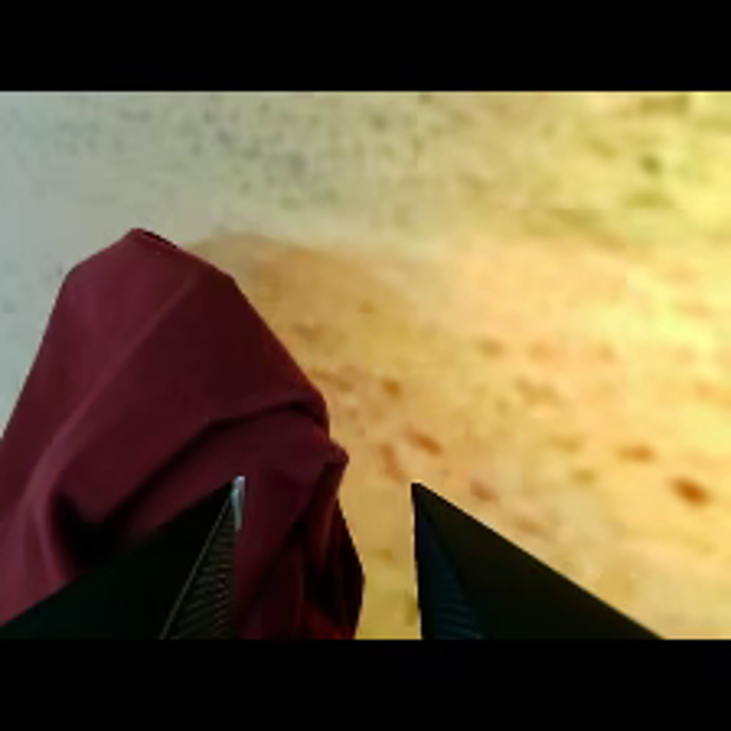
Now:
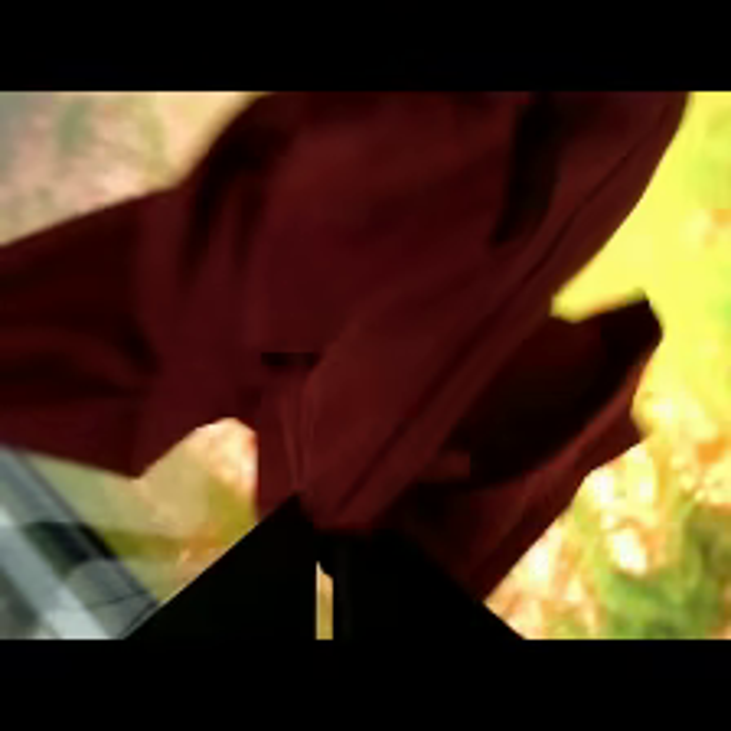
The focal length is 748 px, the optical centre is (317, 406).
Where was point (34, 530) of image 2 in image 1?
out of view
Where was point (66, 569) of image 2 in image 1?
out of view
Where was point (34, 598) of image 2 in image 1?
out of view
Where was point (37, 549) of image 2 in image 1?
out of view
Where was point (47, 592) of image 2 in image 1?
out of view
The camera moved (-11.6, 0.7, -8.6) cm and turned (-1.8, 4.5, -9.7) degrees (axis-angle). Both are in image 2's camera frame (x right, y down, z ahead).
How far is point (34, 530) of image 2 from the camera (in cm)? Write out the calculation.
Same point in image 1: out of view, so can't triangulate
Depth: about 60.2 cm
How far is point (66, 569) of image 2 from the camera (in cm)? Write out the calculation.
Same point in image 1: out of view, so can't triangulate
Depth: about 57.1 cm
